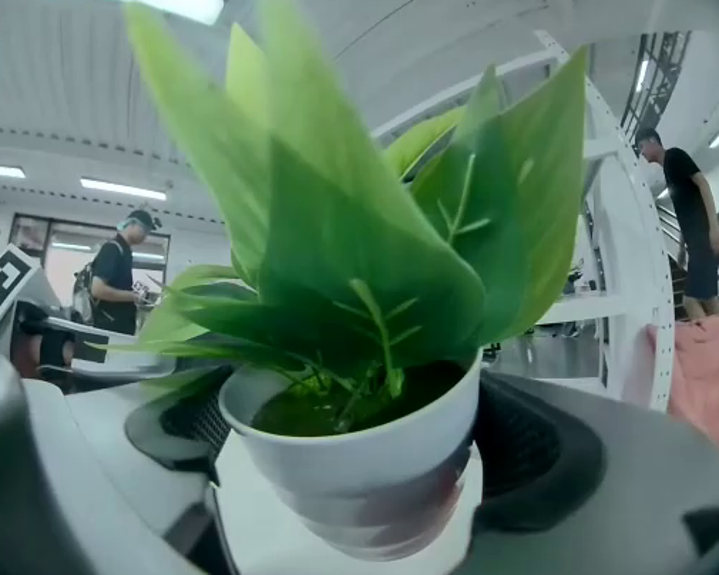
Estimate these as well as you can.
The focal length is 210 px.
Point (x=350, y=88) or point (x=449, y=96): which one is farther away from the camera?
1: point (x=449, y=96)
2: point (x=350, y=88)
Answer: 2
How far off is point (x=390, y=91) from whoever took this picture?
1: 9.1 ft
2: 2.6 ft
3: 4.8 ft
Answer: 3
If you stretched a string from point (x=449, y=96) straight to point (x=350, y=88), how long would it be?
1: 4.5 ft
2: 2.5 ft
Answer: 1
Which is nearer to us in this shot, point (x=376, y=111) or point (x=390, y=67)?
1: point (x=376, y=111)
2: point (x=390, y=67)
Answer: 2
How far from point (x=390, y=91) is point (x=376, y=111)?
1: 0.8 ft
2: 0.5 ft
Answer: 1
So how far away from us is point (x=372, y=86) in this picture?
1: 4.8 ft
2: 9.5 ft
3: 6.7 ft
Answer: 1
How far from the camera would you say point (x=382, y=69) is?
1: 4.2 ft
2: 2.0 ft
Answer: 1
